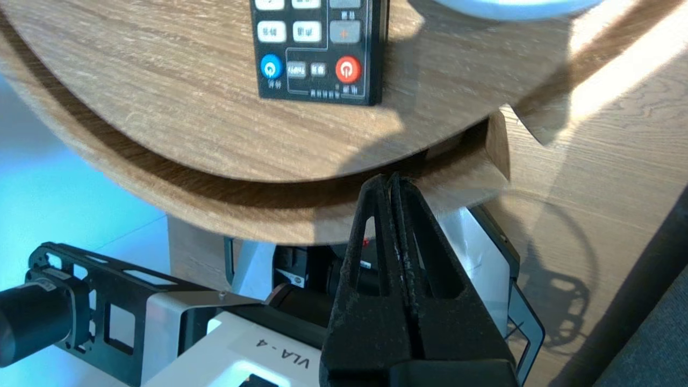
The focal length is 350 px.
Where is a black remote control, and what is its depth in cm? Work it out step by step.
Pixel: (319, 36)
Opposite edges: (255, 52), (382, 52)
Apparent size = 382 - 255 = 127 px
Real size ≈ 4.7 cm
Depth = focal length × real size / apparent size = 350 × 4.7 / 127 = 13.0 cm
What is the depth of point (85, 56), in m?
0.182
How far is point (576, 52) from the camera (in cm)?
10.2
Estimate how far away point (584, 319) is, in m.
0.691
